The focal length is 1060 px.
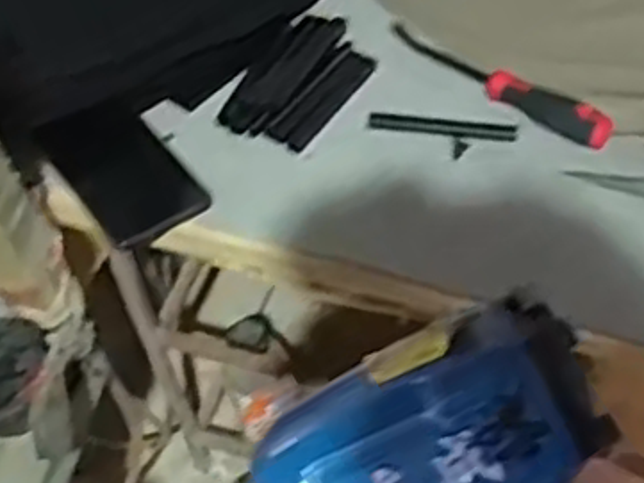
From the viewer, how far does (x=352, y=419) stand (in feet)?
0.90

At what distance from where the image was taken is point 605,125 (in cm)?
76.9

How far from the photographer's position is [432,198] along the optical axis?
30.39 inches

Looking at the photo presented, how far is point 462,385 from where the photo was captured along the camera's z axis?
270mm

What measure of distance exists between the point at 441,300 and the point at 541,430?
0.45 metres

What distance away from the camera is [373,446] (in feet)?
0.88

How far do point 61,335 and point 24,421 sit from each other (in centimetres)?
6.6

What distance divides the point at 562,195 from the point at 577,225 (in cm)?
2.7

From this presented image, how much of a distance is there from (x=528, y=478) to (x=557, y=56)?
0.79 m

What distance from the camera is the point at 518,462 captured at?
10.65 inches

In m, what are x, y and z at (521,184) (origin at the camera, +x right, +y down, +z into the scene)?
(0.144, -0.041, 0.754)

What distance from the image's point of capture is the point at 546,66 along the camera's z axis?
993 mm

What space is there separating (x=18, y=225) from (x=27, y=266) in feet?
0.10

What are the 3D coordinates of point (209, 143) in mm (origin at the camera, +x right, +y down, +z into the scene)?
(-83, -73, 812)

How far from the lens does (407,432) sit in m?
0.27

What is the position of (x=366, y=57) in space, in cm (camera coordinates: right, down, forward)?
(3.7, -14.7, 85.6)

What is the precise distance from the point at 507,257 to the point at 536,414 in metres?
0.48

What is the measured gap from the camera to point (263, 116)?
81.1cm
